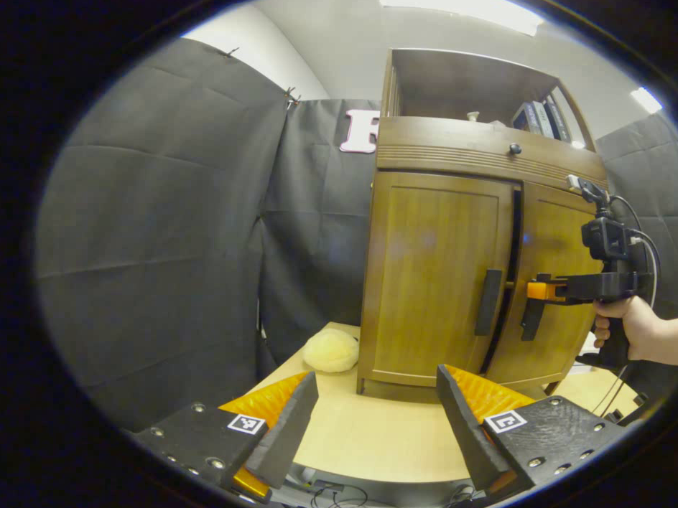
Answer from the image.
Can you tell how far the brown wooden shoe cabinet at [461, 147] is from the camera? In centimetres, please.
About 26.7 centimetres from the camera.
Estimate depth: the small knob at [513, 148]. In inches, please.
It's roughly 9.3 inches from the lens.
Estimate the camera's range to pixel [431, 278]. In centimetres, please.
I'd say 30.9 centimetres.
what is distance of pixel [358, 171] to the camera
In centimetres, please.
It's 82.4 centimetres away.
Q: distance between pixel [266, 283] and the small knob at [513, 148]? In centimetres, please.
About 98.4 centimetres apart.
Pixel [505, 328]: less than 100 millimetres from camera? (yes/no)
No
